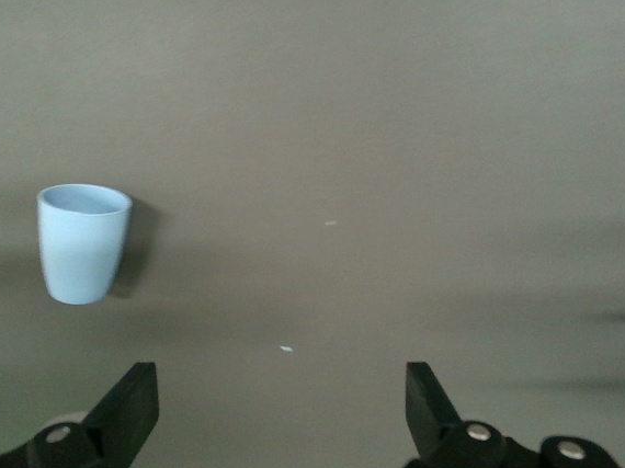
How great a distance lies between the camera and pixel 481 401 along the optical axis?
0.463m

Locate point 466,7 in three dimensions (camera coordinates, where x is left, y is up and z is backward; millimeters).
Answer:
(-135, 199, -369)

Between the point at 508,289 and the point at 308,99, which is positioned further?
the point at 508,289

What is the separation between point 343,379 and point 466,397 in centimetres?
13.3

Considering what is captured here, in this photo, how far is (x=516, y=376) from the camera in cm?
45.3

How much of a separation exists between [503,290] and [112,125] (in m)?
0.428

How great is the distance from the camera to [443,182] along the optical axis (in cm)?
40.8

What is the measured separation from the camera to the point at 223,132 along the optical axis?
1.351 feet

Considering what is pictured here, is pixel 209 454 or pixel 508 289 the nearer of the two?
pixel 508 289

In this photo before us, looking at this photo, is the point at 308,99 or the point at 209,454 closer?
the point at 308,99

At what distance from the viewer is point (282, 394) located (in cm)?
48.0

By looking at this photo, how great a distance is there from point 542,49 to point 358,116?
0.170m

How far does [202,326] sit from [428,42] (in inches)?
14.38

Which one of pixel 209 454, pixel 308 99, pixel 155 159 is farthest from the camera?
pixel 209 454

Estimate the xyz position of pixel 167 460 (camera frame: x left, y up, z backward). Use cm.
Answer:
(17.8, -27.8, -51.5)

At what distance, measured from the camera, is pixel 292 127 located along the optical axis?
0.406 m

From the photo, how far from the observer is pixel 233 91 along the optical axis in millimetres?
401

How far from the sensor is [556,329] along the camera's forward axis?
43.7cm

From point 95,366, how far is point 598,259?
552mm

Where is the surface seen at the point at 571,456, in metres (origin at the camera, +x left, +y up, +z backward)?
(-0.057, -0.049, -0.095)

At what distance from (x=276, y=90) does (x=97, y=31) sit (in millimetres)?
183

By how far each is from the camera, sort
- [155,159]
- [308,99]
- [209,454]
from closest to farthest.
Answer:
[308,99] → [155,159] → [209,454]

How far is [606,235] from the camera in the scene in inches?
16.13
